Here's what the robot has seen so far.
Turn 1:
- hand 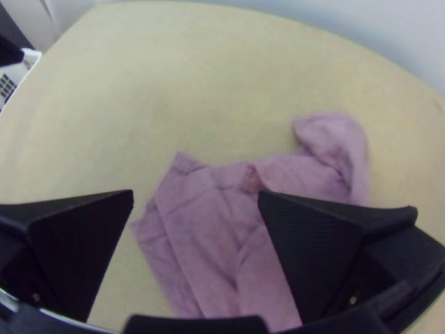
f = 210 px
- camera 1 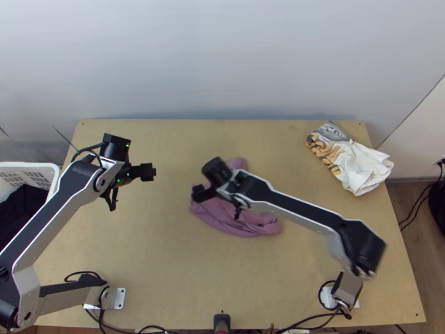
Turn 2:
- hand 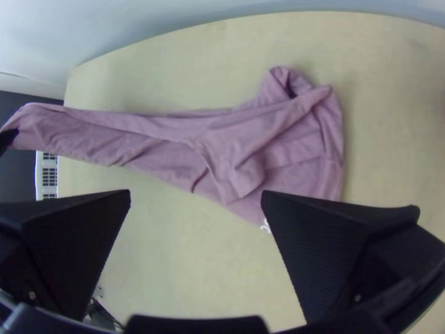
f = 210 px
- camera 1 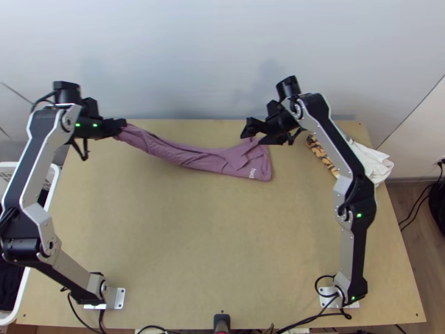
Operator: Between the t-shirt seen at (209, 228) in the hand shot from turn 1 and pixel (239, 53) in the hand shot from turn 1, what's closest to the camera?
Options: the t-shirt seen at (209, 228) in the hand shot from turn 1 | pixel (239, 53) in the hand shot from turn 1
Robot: the t-shirt seen at (209, 228) in the hand shot from turn 1
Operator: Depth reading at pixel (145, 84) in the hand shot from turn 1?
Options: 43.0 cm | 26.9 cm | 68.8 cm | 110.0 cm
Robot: 26.9 cm
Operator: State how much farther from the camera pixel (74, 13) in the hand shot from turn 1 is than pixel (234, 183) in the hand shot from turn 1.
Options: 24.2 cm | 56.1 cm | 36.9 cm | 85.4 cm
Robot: 24.2 cm
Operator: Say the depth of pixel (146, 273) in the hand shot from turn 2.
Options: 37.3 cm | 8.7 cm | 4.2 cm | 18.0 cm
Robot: 37.3 cm
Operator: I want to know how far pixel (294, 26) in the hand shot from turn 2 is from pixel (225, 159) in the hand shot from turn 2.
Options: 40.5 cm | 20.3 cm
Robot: 20.3 cm
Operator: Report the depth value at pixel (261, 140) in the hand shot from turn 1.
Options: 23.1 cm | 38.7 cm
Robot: 23.1 cm
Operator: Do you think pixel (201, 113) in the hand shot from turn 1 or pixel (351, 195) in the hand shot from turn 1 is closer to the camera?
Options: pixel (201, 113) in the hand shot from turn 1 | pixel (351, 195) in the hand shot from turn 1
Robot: pixel (351, 195) in the hand shot from turn 1
